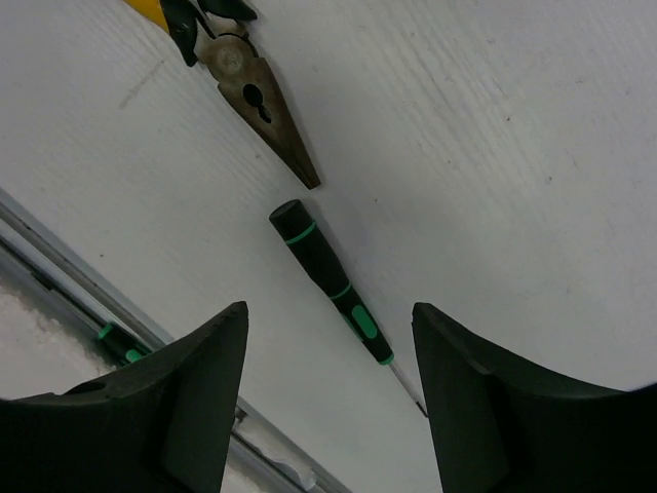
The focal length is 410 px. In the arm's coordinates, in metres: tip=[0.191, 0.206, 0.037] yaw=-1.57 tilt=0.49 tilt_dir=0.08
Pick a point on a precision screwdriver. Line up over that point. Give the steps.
Precision screwdriver: at (298, 228)
Spot straight below the gripper: (332, 271)
Gap right in the picture ~ -0.015 m
Gap up in the picture ~ 0.021 m
Picture right, in the arm's axes = (cos(yaw), sin(yaw)) = (cos(-1.57), sin(-1.57)) = (0.001, -1.000)
Picture up, in the arm's axes = (-sin(yaw), cos(yaw)) = (1.000, 0.001)
Move = gap right * picture right + gap up * picture up = -0.015 * (0.001, -1.000) + 0.021 * (1.000, 0.001) = (0.021, 0.015) m
Target = tip + move = (0.191, 0.206) + (0.021, 0.015) = (0.212, 0.221) m
Distance to move = sqrt(0.021**2 + 0.015**2) = 0.026 m
Lined up before the move (within 0.02 m)? 0.026 >= 0.02, so no
